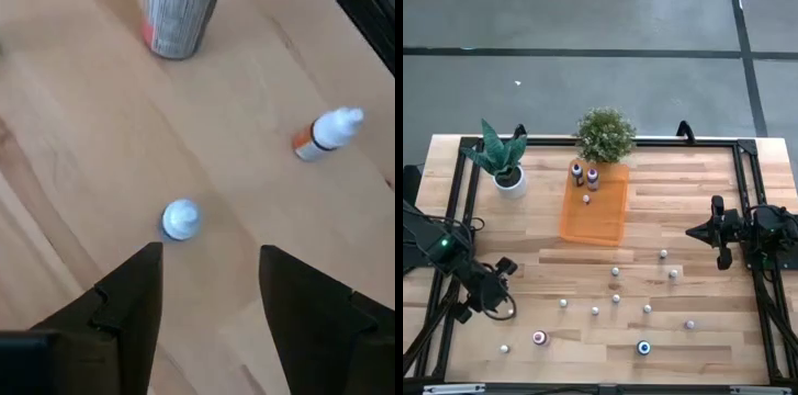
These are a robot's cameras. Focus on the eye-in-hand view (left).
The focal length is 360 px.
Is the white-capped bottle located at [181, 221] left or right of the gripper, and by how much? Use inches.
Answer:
Left 0.5in.
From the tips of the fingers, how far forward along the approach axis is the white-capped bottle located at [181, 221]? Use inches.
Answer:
~1.9in.
